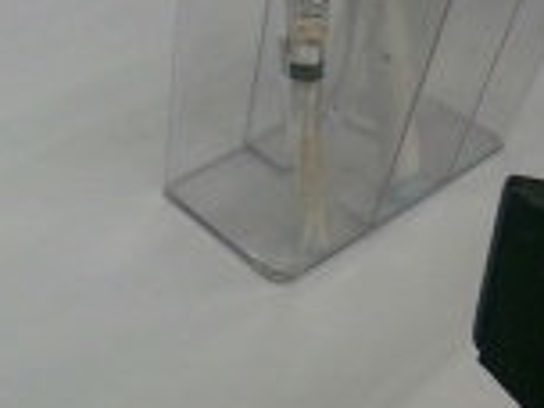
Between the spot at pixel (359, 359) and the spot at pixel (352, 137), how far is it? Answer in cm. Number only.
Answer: 6.3
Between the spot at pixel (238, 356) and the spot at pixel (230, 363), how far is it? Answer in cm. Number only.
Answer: 0.3
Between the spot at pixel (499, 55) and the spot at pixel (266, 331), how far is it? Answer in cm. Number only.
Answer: 11.3
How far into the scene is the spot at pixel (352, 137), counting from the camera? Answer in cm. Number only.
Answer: 22.0
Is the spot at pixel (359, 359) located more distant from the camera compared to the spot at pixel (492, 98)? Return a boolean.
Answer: false
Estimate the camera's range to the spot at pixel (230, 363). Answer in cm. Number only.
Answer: 21.9
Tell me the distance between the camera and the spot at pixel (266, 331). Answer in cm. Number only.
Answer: 23.1
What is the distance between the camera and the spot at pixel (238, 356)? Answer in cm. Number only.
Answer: 22.1
